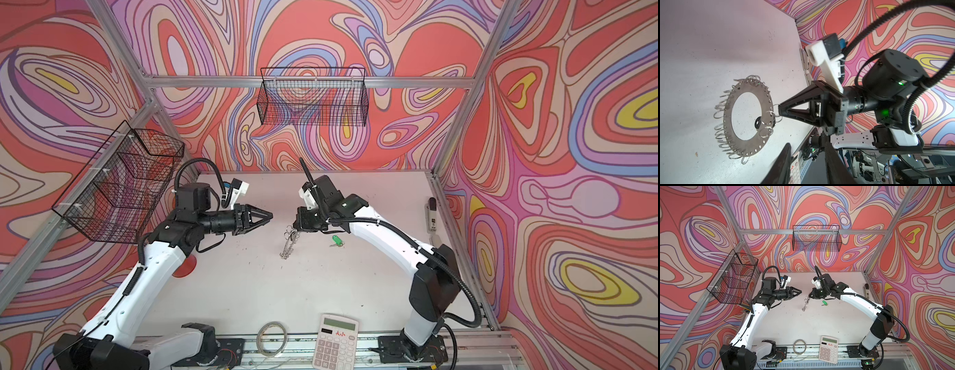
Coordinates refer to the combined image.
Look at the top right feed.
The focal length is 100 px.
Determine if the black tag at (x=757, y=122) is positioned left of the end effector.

Yes

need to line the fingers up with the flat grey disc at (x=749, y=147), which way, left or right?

Left

